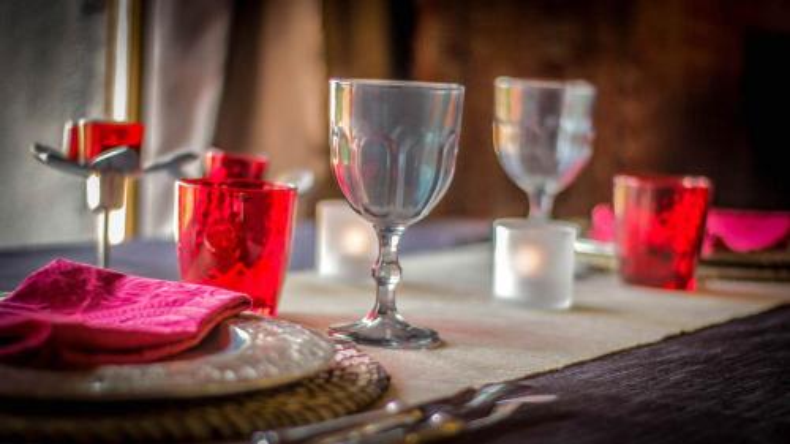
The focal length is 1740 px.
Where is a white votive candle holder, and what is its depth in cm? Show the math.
Position in the image: (534, 263)
Opposite edges: (517, 218), (552, 308)
Size in the image = √((552 − 517)² + (308 − 218)²) = 97 px
Real size ≈ 7.1 cm
Distance = focal length × real size ÷ size in the image = 1740 × 7.1 ÷ 97 = 127.4 cm
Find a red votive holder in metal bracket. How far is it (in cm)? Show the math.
Position in the image: (105, 166)
Opposite edges: (84, 119), (108, 264)
Size in the image = √((108 − 84)² + (264 − 119)²) = 147 px
Real size ≈ 10.6 cm
Distance = focal length × real size ÷ size in the image = 1740 × 10.6 ÷ 147 = 125.5 cm
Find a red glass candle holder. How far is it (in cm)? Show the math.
Position in the image: (236, 236)
Opposite edges: (193, 179), (277, 305)
Size in the image = √((277 − 193)² + (305 − 179)²) = 151 px
Real size ≈ 9.9 cm
Distance = focal length × real size ÷ size in the image = 1740 × 9.9 ÷ 151 = 114.1 cm
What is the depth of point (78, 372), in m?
0.88
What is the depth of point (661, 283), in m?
1.40
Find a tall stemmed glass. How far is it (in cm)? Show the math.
Position in the image: (392, 180)
Opposite edges: (386, 345), (395, 82)
Size in the image = √((395 − 386)² + (345 − 82)²) = 263 px
Real size ≈ 16.6 cm
Distance = focal length × real size ÷ size in the image = 1740 × 16.6 ÷ 263 = 109.8 cm
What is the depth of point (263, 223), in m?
1.13
